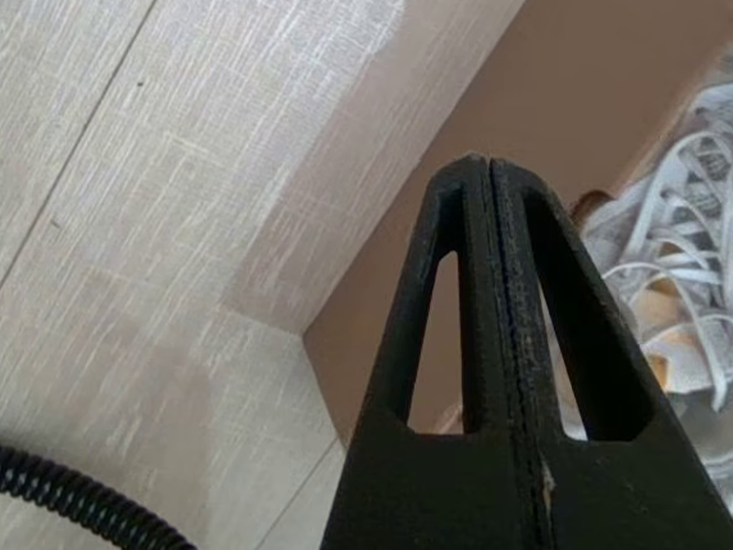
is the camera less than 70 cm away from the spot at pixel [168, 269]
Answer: yes
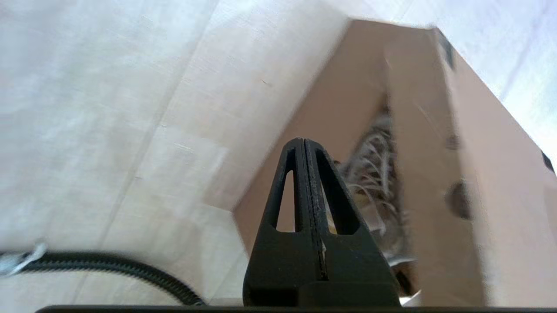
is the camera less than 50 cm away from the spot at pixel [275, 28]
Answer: yes
